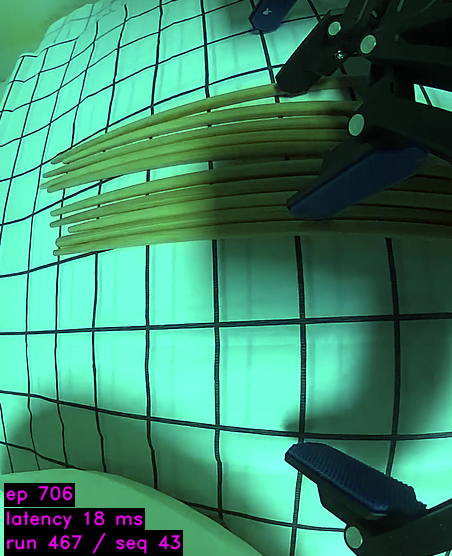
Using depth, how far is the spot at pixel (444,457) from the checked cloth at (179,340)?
Around 134 millimeters
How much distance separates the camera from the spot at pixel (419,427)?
Around 100 millimeters
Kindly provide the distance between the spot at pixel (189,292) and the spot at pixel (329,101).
Around 119 millimeters
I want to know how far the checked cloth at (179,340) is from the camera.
Around 150 millimeters
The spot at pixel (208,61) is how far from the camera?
Around 174 millimeters
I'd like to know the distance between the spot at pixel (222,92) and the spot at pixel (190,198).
Around 71 millimeters
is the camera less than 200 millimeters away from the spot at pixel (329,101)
Yes
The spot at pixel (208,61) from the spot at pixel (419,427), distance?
Around 229 millimeters
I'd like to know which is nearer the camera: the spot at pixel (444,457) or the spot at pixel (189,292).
The spot at pixel (444,457)
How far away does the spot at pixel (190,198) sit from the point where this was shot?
Around 158 millimeters
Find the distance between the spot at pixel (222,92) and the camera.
Around 164 millimeters
